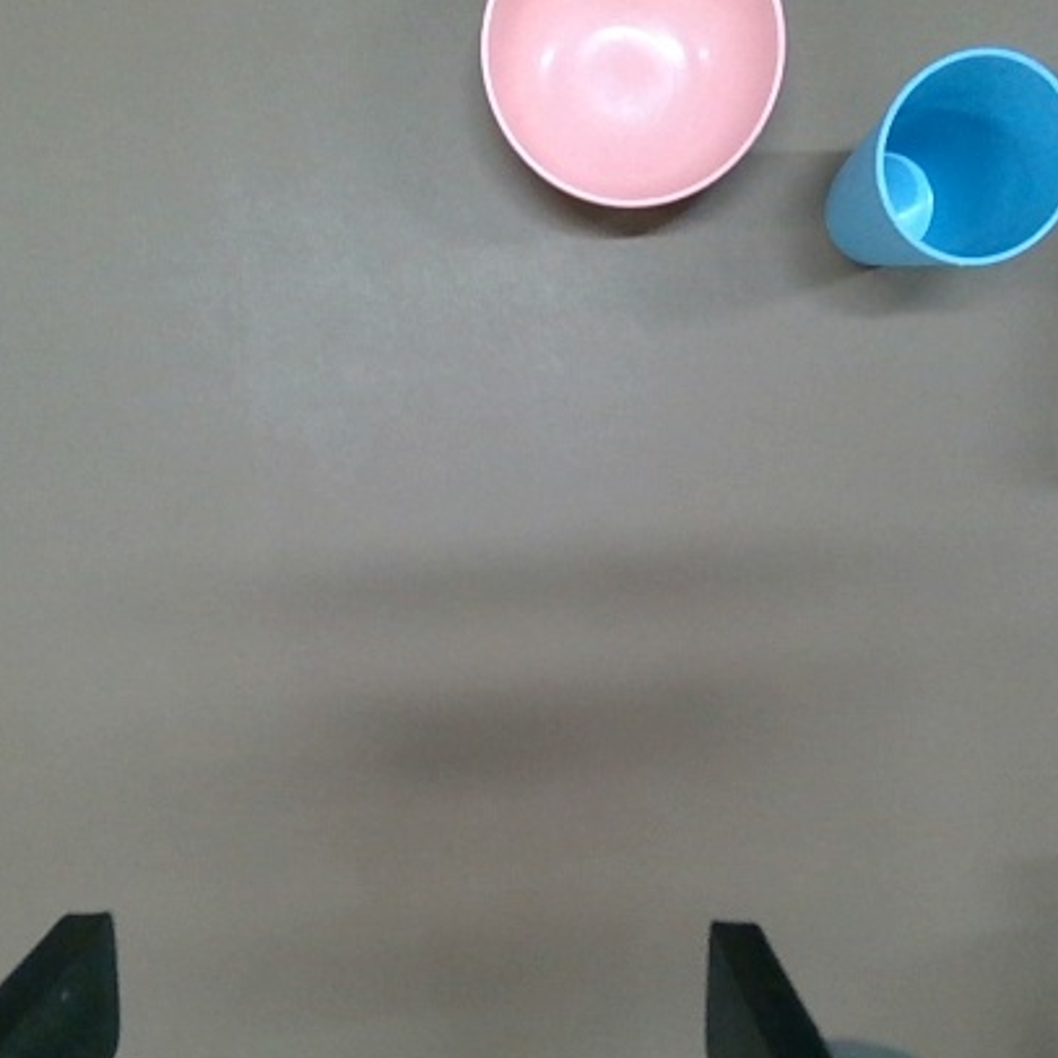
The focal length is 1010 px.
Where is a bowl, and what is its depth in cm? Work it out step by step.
Location: (632, 63)
Edges: (484, 77), (781, 77)
Apparent span = 781 − 484 = 297 px
Actual span ≈ 13.3 cm
Depth = focal length × actual span / apparent span = 1010 × 13.3 / 297 = 45.2 cm
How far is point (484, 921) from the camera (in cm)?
56.9
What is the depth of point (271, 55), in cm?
49.2
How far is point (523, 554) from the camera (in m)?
0.533
